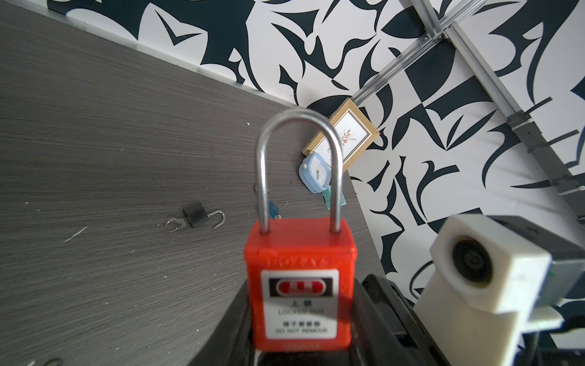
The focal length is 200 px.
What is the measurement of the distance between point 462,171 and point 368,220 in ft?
1.05

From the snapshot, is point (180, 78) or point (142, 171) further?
point (180, 78)

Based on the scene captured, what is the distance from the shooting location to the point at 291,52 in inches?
22.33

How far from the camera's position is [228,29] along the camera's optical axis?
466 mm

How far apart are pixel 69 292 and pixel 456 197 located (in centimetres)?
78.2

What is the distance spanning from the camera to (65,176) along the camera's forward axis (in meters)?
0.26

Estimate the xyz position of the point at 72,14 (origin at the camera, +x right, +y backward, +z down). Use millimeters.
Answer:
(-408, -365, -267)

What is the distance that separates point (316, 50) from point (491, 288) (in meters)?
0.63

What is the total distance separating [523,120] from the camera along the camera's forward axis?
469mm

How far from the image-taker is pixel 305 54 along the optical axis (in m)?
0.58

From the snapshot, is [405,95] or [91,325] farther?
[405,95]

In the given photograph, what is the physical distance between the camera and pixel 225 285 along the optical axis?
33.5 cm

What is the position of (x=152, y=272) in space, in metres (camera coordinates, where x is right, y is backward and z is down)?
(-0.204, -0.283, 0.126)

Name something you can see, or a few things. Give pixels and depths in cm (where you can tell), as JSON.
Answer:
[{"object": "black padlock", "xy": [195, 215], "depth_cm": 33.7}, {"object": "red safety padlock", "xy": [301, 285], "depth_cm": 7.2}, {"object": "steel shackle", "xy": [263, 177]}]

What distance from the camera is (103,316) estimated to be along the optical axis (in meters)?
0.24

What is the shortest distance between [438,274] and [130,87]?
500mm

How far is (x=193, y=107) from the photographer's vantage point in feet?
1.43

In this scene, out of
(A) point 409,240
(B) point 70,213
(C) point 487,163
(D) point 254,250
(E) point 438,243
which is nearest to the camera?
(D) point 254,250
